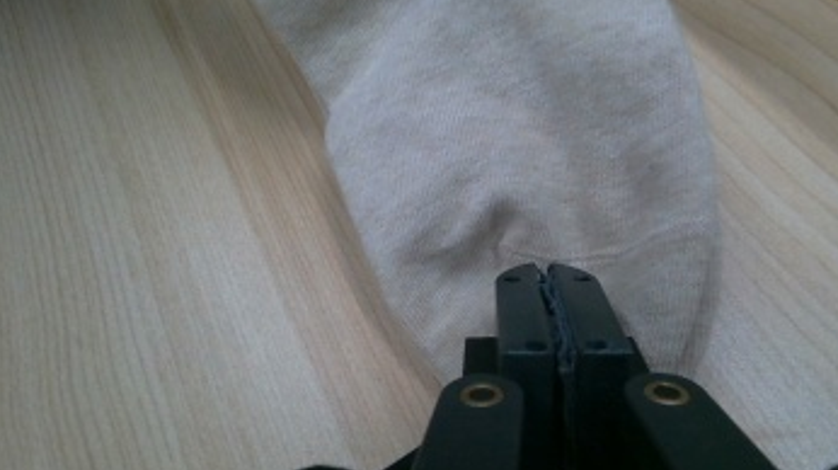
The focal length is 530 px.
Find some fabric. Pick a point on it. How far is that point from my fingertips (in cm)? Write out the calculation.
Where the fingertips would meet: pixel (539, 301), depth ≈ 11.2 cm
Fabric: pixel (519, 139), depth ≈ 10.8 cm
Forward = object depth - fingertip depth = 10.8 - 11.2 = -0.4 cm
Right of the fingertips ≈ -0.4 cm
Down from the fingertips ≈ -3.3 cm
Straight-line distance = sqrt(forward^2 + right^2 + down^2) = sqrt((-0.4)^2 + (-0.4)^2 + (-3.3)^2) = 3.3 cm
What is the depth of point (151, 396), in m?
0.117
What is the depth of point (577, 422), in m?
0.070
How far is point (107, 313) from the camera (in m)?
0.126
